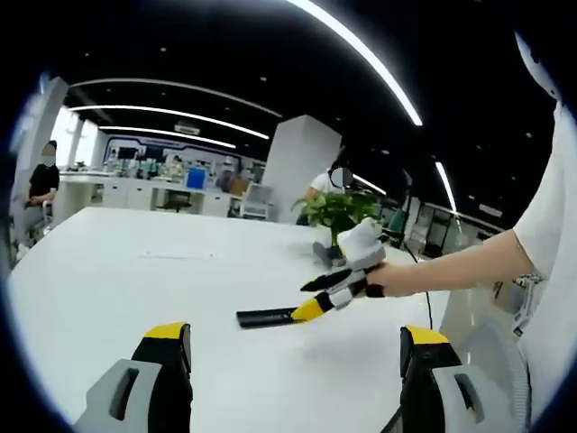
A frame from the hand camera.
Looking through the camera, the potted plant located at (338, 209) is about 75 cm away.
Of the pair pixel (205, 187) and pixel (387, 249), the one farther out is pixel (205, 187).
Between pixel (443, 243) and pixel (398, 340), the one that lies farther from the camera is pixel (443, 243).
